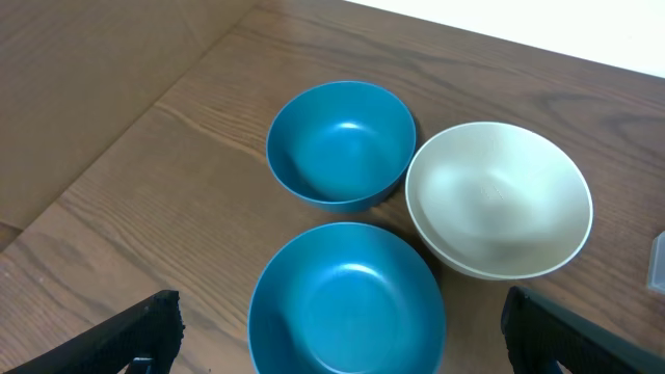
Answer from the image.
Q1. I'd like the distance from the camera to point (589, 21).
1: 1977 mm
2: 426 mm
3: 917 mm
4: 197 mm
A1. 2

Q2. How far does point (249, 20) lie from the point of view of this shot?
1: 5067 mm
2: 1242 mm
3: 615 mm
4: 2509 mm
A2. 3

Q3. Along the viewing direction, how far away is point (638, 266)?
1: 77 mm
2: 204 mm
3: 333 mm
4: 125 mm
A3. 3

